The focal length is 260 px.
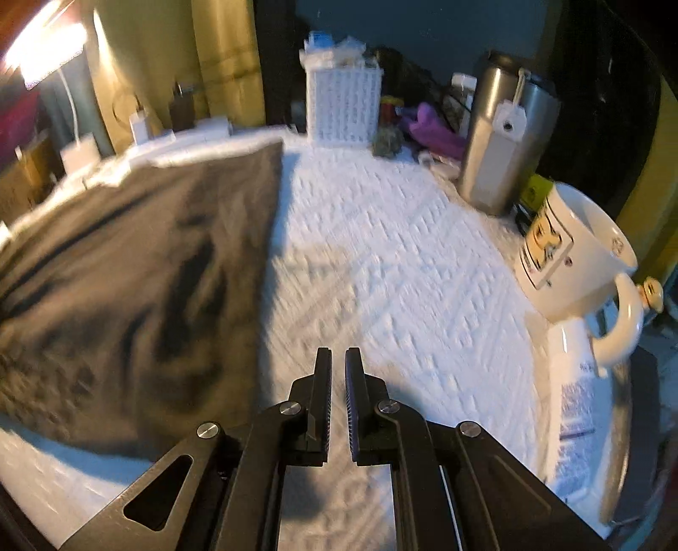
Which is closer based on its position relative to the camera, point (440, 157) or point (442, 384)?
point (442, 384)

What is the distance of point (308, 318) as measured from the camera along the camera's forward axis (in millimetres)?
152

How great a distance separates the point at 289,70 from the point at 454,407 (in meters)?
0.46

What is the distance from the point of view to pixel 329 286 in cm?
16.7

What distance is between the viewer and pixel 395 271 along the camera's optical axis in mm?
178

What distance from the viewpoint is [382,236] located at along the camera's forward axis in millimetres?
201

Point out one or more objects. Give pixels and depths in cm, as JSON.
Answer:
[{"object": "white textured tabletop", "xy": [382, 263], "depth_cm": 18.2}]

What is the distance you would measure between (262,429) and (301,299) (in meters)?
0.10

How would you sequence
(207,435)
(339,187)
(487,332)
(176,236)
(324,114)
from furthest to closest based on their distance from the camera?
(324,114) → (339,187) → (176,236) → (487,332) → (207,435)

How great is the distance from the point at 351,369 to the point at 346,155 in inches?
11.06

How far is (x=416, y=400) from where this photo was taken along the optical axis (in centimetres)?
12.3

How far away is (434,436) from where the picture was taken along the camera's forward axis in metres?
0.07

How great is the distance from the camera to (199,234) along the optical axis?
176 millimetres

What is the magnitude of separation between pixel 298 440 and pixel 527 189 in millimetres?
342

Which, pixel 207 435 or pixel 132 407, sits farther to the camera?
pixel 132 407

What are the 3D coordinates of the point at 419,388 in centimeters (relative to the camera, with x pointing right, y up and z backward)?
(4.3, -5.3, -12.7)

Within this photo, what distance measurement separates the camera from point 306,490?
9.3 centimetres

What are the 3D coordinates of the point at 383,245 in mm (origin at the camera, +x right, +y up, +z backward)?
(34, 33, -194)
